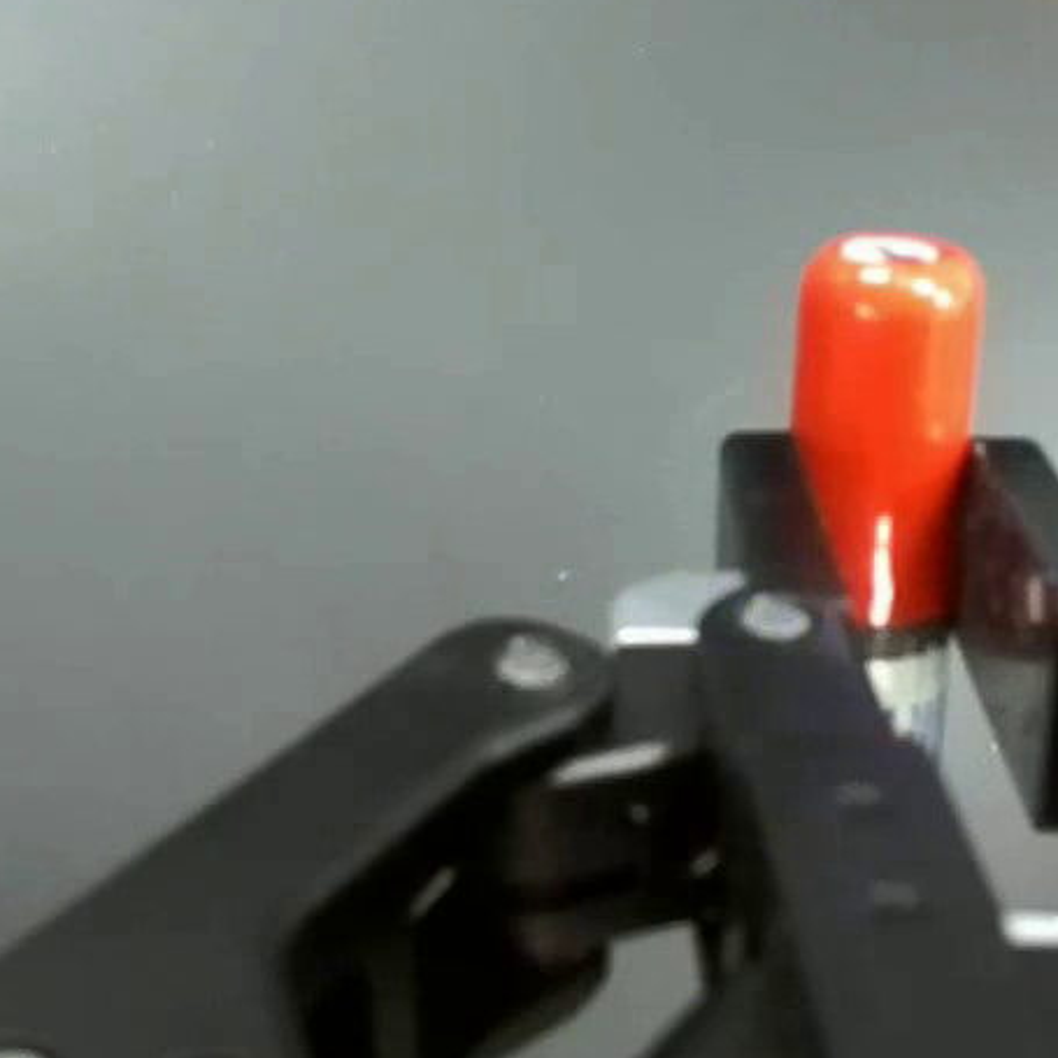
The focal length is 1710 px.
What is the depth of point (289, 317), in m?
0.37
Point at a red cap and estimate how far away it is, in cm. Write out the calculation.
Pixel: (891, 284)
Edge pixels: (792, 422), (968, 438)
Span in pixels = √((968 - 792)² + (438 - 422)²) = 177 px
Actual span ≈ 1.7 cm
Depth = focal length · actual span / span in pixels = 1710 · 1.7 / 177 = 16.4 cm
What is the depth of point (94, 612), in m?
0.34
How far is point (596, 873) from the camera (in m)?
0.12
